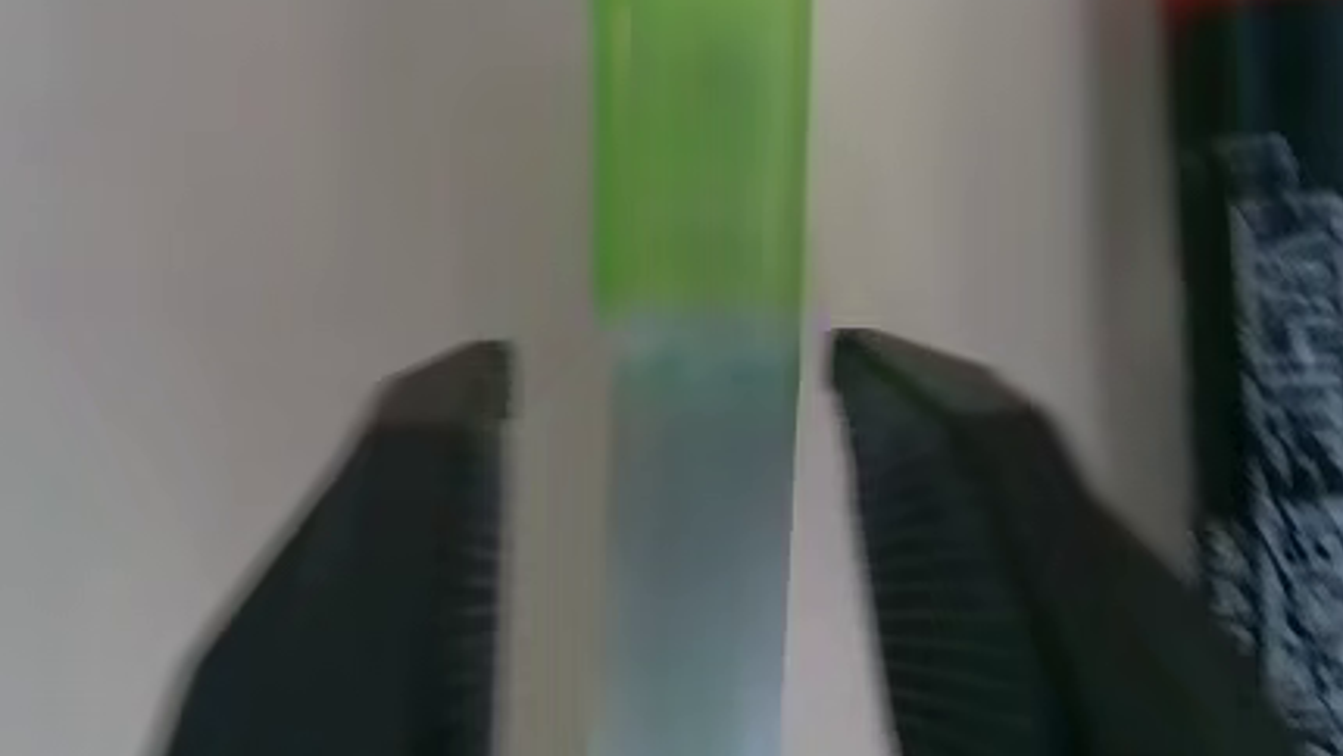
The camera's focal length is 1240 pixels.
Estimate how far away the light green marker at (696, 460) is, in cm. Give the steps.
Actual size ≈ 1.5 cm
Opposite edges: (614, 460), (792, 462)
Size in the image = sqrt((792 - 614)^2 + (462 - 460)^2) = 178 px
Distance from the camera = focal length * actual size / size in the image = 1240 * 1.5 / 178 = 10.4 cm
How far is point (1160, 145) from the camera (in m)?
0.12
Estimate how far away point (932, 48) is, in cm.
12.0
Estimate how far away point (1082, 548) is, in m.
0.07
